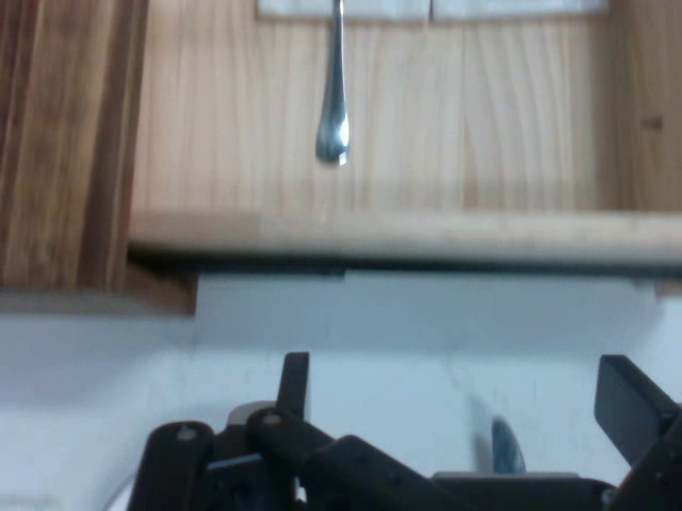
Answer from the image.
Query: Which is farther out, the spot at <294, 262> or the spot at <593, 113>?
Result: the spot at <593, 113>
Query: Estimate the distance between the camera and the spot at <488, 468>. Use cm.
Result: roughly 38.0 cm
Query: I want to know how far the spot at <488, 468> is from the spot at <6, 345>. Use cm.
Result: roughly 30.7 cm
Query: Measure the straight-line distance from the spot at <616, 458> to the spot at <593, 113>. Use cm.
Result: roughly 21.3 cm
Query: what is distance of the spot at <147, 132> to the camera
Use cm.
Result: roughly 43.2 cm
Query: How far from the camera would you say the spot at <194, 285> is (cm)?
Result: roughly 40.7 cm
